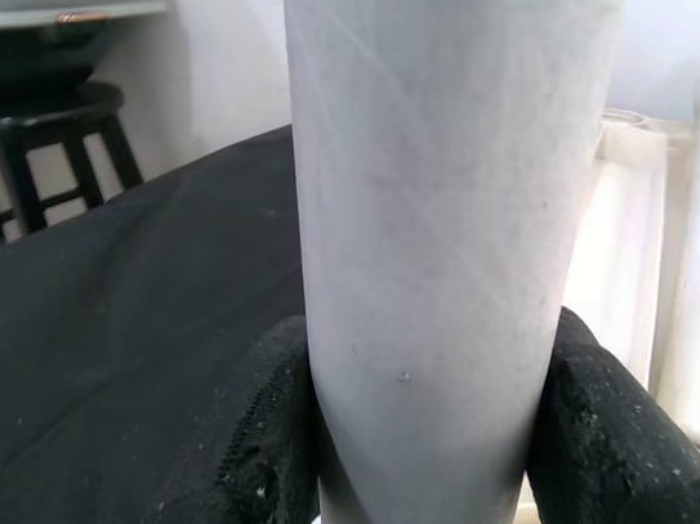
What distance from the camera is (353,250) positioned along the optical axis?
57 mm

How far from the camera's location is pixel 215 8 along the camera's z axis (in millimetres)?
821

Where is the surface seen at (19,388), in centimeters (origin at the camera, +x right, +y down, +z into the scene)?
(-13.0, 5.0, 20.9)

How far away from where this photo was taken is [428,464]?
6.6 cm

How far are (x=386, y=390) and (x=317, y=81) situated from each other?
1.41 inches

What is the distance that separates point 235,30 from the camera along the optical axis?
0.822 meters

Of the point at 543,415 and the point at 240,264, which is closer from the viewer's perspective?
the point at 543,415

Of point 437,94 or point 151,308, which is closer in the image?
point 437,94

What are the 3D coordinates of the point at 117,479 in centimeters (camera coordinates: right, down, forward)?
(-7.6, 7.1, 17.1)

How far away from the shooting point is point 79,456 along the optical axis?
180mm

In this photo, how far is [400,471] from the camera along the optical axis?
2.64 inches

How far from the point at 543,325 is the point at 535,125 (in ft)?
0.079

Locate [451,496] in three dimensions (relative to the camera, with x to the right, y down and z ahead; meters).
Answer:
(0.014, 0.032, 0.069)

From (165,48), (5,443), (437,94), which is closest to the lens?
(437,94)

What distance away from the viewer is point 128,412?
195mm

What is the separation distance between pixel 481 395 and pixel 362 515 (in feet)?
0.092

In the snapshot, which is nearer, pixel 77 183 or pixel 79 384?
pixel 79 384

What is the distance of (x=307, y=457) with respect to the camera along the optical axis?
73mm

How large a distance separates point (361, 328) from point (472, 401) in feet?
0.053

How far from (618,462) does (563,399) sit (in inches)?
0.46

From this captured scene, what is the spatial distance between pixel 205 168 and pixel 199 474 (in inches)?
14.24

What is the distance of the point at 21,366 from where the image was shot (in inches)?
8.64

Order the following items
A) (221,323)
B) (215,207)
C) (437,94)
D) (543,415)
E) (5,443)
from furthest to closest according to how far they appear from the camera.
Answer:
1. (215,207)
2. (221,323)
3. (5,443)
4. (543,415)
5. (437,94)
